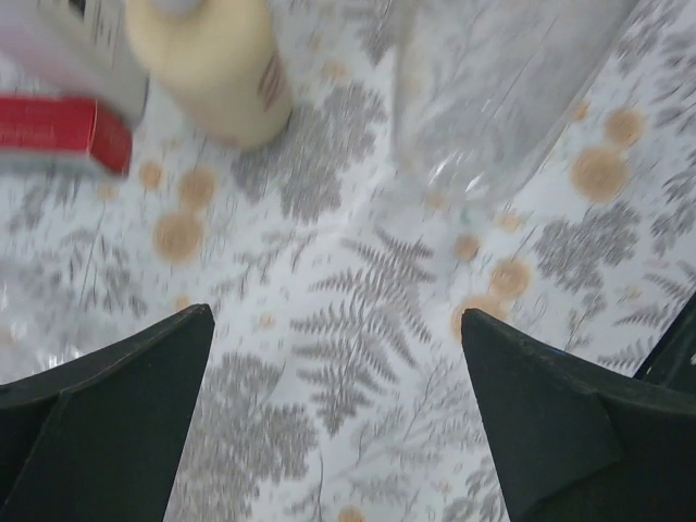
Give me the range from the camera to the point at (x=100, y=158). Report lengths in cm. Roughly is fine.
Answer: 30
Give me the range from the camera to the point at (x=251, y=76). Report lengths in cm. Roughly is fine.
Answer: 24
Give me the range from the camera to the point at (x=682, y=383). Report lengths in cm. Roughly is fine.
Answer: 31
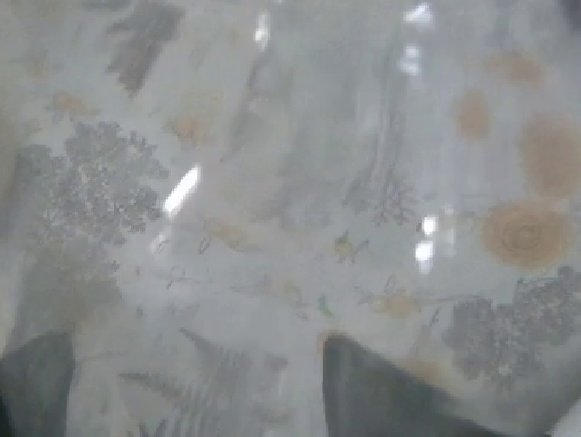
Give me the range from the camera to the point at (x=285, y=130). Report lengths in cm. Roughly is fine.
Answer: 30
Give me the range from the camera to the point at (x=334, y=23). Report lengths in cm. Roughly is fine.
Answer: 31
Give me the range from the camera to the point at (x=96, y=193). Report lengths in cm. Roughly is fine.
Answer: 27
